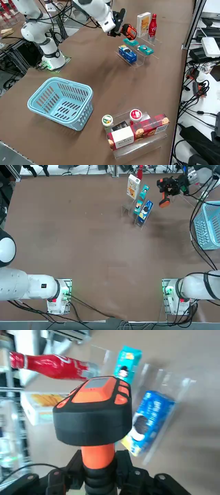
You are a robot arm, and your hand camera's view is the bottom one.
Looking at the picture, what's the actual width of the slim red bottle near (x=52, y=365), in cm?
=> Approx. 5cm
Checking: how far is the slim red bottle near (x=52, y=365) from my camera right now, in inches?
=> Approx. 11in
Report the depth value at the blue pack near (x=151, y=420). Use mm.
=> Approx. 330mm
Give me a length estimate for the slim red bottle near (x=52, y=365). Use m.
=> Approx. 0.18m
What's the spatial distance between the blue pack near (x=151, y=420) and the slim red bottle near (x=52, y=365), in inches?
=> Approx. 10in
